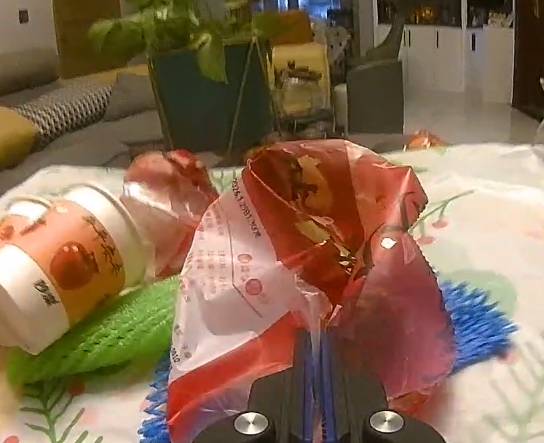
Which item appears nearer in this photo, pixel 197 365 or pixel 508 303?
pixel 197 365

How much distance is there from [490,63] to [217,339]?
4454 mm

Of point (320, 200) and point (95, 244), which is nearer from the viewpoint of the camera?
point (320, 200)

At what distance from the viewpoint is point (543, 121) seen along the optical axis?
2582 mm

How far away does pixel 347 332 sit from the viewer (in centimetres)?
11.7

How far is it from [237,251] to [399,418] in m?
0.100

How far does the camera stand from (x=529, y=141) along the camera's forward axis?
92.56 inches

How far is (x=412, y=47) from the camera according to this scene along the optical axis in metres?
4.193

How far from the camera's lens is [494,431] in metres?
0.119

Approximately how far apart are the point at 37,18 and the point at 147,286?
269.4 centimetres

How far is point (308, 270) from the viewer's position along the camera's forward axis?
14.3cm

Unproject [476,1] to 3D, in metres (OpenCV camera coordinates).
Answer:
(2.119, -2.415, 3.591)

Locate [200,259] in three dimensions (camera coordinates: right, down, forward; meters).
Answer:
(-0.028, 0.015, 0.162)

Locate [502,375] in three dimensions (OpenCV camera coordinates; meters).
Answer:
(0.091, 0.061, 0.139)

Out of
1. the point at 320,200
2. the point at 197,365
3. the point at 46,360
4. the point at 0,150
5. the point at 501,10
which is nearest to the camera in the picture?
the point at 197,365

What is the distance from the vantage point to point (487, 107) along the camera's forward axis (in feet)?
11.135

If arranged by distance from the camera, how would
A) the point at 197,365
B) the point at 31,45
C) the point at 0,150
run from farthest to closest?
the point at 31,45
the point at 0,150
the point at 197,365

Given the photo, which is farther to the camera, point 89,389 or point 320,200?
point 89,389

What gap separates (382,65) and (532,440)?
2.009 meters

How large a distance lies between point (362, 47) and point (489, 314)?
471.8cm

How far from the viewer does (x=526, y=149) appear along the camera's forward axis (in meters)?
0.400

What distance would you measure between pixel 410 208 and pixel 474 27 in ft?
15.436

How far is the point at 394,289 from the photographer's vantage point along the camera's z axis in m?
0.124
